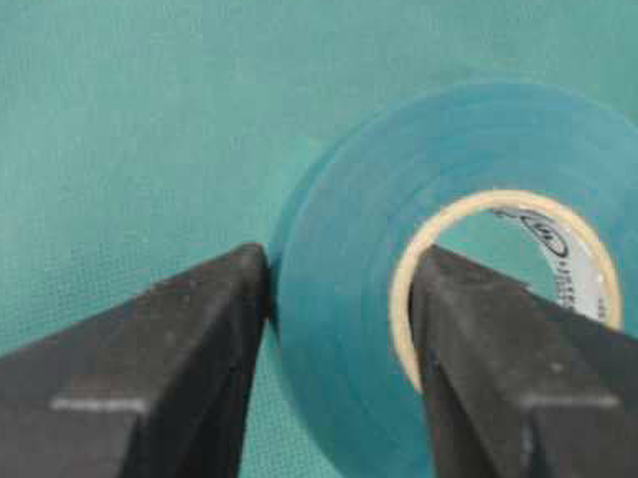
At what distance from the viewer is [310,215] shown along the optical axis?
0.467 ft

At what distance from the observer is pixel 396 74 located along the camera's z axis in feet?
0.840

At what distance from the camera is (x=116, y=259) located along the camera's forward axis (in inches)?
9.27

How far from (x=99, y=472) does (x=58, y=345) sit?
2.6 centimetres

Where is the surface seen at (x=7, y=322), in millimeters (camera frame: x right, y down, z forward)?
(-66, 18, 229)

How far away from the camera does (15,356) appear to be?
0.100m

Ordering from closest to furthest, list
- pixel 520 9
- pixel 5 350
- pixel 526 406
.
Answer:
pixel 526 406, pixel 5 350, pixel 520 9

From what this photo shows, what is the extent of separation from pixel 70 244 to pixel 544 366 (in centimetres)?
15.7

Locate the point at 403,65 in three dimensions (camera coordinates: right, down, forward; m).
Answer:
(0.020, -0.042, 0.257)

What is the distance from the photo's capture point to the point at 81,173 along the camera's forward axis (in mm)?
235

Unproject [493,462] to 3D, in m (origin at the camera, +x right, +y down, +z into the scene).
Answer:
(0.015, 0.019, 0.091)

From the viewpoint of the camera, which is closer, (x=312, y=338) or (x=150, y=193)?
(x=312, y=338)

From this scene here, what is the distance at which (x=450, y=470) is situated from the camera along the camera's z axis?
0.121m

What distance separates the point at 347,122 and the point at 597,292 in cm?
11.4

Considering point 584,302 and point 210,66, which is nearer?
point 584,302

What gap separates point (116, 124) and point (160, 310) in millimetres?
130

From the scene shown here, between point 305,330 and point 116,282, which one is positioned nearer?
point 305,330

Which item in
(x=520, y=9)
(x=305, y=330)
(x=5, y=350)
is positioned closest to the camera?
(x=305, y=330)

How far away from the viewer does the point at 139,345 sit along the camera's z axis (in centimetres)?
10.4

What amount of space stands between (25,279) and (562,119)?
131mm

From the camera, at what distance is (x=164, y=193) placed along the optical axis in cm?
23.9

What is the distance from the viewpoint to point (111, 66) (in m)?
0.239
